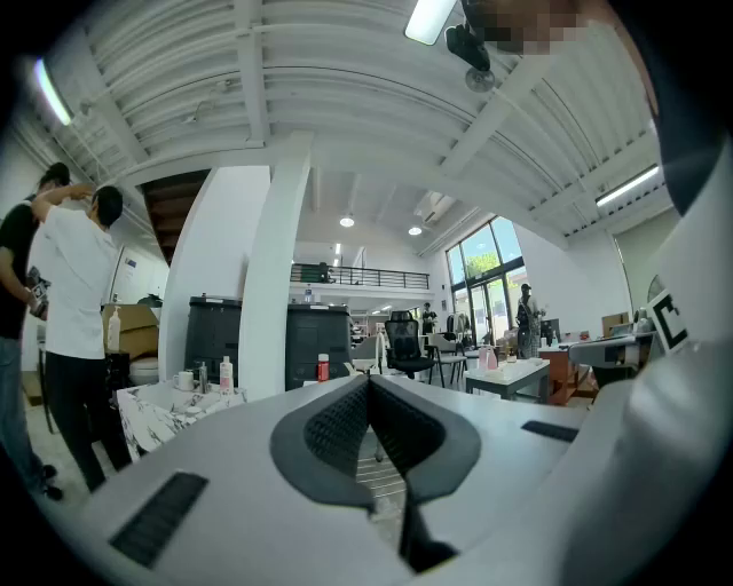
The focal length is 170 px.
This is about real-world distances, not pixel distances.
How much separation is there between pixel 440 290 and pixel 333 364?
276.85 inches

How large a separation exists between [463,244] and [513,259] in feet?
7.671

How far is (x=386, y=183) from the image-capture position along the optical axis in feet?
17.767

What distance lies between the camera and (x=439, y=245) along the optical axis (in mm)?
7046

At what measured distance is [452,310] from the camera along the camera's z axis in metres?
6.730

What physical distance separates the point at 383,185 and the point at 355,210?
1.577 m

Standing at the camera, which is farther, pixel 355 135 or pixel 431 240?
pixel 431 240

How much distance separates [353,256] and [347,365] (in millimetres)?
6589

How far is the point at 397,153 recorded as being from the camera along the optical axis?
4.825ft

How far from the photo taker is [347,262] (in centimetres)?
718.7

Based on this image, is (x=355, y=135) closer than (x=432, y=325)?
Yes

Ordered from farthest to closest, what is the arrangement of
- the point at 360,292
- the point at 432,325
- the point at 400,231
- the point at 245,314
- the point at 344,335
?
the point at 400,231, the point at 360,292, the point at 432,325, the point at 344,335, the point at 245,314

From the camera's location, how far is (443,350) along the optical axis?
93.62 inches

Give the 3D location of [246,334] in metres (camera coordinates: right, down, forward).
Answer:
(-0.646, 0.223, 0.806)

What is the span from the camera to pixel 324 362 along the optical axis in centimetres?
96.5

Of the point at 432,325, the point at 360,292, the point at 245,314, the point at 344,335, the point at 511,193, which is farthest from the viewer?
the point at 360,292

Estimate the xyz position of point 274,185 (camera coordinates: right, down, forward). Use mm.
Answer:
(-662, -765, 1029)

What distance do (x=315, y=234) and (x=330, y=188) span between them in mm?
1874

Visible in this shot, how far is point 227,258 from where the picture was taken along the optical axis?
1.607 meters

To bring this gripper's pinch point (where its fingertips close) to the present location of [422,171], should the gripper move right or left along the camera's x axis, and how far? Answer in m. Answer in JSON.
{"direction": "right", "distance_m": 0.551}

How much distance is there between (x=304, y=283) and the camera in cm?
625.8

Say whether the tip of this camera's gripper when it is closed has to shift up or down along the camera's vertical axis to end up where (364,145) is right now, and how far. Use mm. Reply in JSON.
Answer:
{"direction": "up", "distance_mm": 1480}

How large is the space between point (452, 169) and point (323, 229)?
600.7 cm

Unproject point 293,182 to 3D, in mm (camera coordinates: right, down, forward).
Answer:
(-535, -806, 1077)

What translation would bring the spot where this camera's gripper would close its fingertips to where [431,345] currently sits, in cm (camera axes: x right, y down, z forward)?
(91.3, 69.8, 226.0)

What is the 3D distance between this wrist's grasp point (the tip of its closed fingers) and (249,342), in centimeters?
96.5

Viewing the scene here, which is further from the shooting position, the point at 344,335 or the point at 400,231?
the point at 400,231
